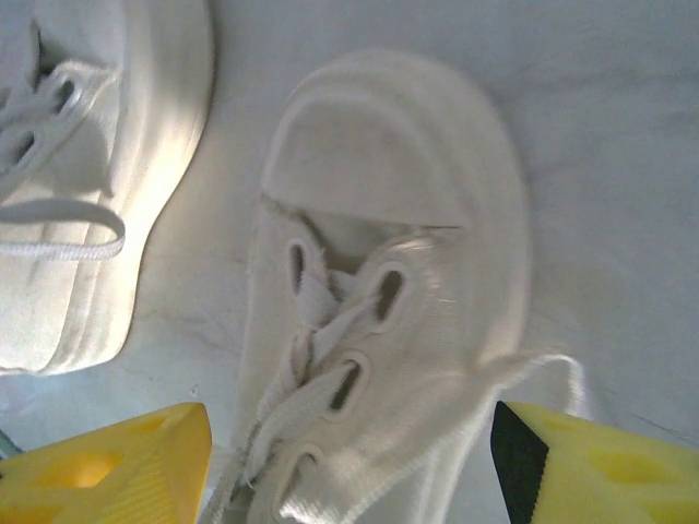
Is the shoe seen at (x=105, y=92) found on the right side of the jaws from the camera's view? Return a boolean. false
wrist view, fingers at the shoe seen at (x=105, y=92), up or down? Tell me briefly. Direction: up.
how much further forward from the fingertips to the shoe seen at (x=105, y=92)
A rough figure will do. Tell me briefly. 12 cm in the pointing direction.
